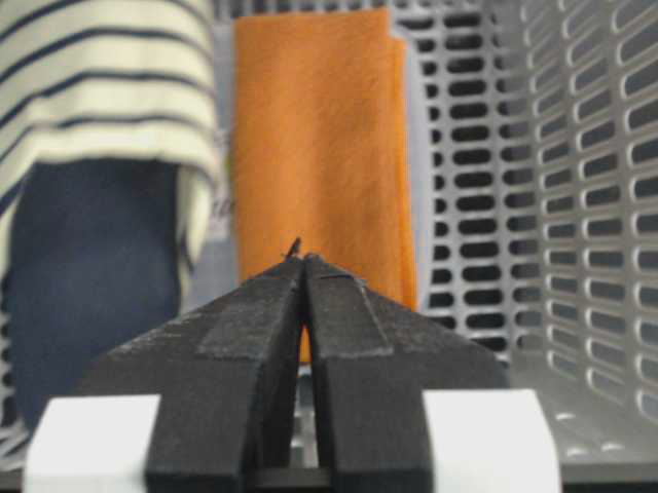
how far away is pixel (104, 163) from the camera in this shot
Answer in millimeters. 284
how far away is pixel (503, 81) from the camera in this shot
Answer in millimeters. 420
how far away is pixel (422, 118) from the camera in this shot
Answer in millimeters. 333
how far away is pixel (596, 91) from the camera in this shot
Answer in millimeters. 322
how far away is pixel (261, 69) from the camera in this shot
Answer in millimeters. 307
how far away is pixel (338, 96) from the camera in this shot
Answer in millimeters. 298
